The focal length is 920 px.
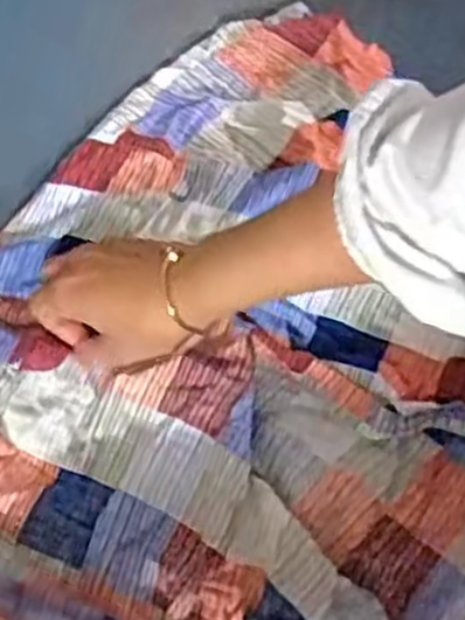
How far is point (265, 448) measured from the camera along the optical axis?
0.579 m

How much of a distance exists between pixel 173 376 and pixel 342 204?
0.681 ft

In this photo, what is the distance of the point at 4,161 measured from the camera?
0.652m

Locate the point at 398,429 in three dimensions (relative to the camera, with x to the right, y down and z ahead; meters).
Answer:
(0.099, 0.070, 0.576)

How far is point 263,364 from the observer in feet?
1.938

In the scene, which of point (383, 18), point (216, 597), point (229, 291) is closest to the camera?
point (229, 291)

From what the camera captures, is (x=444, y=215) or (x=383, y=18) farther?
(x=383, y=18)

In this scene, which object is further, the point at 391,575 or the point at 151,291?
the point at 391,575

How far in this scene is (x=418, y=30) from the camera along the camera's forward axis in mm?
753

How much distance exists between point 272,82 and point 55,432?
0.927ft

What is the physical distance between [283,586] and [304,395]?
0.382 ft

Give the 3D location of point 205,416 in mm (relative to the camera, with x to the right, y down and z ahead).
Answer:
(-18, 64, 574)

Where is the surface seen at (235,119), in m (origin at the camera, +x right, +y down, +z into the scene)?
(0.002, -0.133, 0.631)

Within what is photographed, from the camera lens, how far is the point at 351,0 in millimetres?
745

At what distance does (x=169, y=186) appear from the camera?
619 mm

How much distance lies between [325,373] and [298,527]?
0.093m

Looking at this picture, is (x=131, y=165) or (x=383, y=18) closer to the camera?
(x=131, y=165)

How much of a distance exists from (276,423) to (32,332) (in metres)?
0.163

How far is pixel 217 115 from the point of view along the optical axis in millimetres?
632

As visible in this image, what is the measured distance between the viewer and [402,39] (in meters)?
0.761

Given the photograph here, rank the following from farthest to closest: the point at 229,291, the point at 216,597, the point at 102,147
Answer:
the point at 102,147
the point at 216,597
the point at 229,291

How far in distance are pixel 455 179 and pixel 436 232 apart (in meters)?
0.025

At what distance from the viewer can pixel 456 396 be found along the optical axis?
1.906ft
